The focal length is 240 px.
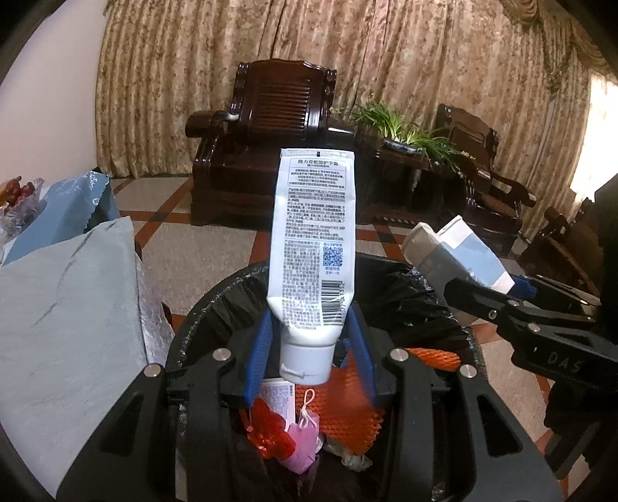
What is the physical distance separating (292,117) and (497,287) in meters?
1.659

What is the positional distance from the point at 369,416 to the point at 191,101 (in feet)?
7.154

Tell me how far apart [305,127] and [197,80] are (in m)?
1.036

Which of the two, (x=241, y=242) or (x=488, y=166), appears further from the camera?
(x=488, y=166)

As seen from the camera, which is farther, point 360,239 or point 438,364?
point 360,239

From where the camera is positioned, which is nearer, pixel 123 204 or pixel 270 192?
pixel 270 192

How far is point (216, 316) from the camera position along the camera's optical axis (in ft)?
0.801

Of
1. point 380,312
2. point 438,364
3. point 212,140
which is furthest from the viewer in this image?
point 212,140

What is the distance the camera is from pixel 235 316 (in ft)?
0.865

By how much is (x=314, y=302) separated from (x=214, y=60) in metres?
2.071

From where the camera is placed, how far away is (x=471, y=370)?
0.062 meters

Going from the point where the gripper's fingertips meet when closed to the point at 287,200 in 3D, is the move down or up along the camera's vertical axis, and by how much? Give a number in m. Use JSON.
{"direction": "up", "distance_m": 0.064}

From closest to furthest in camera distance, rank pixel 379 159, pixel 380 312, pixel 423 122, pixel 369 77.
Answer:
pixel 380 312, pixel 379 159, pixel 369 77, pixel 423 122

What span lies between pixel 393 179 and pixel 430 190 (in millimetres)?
362

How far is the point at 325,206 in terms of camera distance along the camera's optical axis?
0.128 metres

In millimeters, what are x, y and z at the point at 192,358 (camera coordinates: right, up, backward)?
(-114, -101, -192)

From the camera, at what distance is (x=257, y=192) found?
3.780 feet

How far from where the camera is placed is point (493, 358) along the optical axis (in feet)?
2.684

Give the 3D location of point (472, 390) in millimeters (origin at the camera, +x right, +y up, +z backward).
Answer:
(51, -43, -53)

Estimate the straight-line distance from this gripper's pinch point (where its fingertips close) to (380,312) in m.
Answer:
0.216

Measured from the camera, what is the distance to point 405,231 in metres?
1.534

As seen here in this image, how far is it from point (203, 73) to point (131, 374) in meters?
2.080

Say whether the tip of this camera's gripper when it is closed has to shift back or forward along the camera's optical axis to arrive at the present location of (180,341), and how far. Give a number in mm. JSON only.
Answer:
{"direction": "forward", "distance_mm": 68}

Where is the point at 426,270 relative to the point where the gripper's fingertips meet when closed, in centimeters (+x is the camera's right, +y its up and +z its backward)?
(7.7, 2.3, -1.5)

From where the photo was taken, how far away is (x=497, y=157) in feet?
5.521

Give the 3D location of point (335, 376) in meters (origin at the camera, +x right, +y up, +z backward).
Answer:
(0.029, -0.146, -0.255)

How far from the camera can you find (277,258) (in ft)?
0.394
